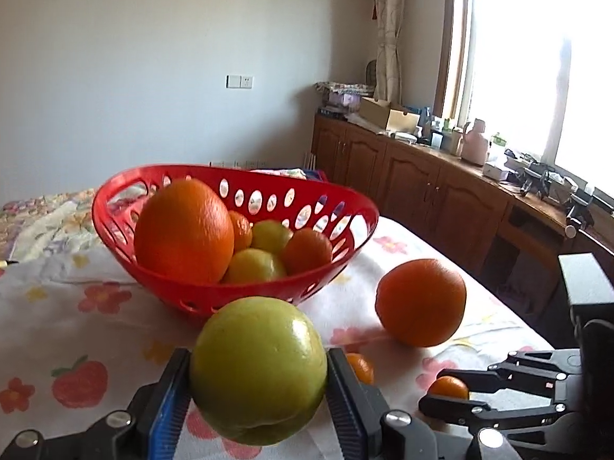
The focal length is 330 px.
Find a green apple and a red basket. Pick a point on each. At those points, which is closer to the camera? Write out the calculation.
Green apple: at (258, 370), depth ≈ 9.3 cm
Red basket: at (158, 288), depth ≈ 20.6 cm
Depths: 9.3 < 20.6
Answer: green apple
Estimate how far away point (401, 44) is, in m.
1.622
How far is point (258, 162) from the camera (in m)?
2.204
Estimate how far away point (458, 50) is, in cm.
133.6
